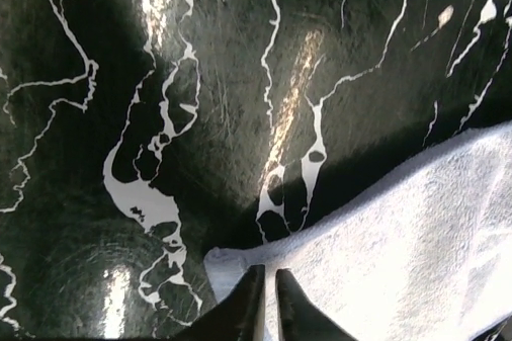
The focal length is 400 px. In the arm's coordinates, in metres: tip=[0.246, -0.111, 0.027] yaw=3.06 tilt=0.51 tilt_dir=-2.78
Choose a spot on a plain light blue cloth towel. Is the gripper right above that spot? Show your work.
Plain light blue cloth towel: at (482, 223)
Where the gripper would land: (256, 258)
Gap right in the image ≈ 0.120 m
Gap up in the image ≈ -0.013 m, after correcting for the viewing angle (in raw pixels, the point is above the landing spot)
Image right, in the arm's axes = (cos(yaw), sin(yaw)) = (cos(3.06), sin(3.06)) = (-0.997, 0.082)
Image up, in the arm's axes = (-sin(yaw), cos(yaw)) = (-0.082, -0.997)
Move = gap right * image right + gap up * image up = 0.120 * (-0.997, 0.082) + (-0.013) * (-0.082, -0.997) = (-0.119, 0.023) m
New position = tip + move = (0.246, -0.111) + (-0.119, 0.023) = (0.127, -0.088) m
Distance to move = sqrt((-0.119)^2 + 0.023^2) = 0.121 m
Lined up (within 0.02 m)? 0.121 >= 0.02, so no
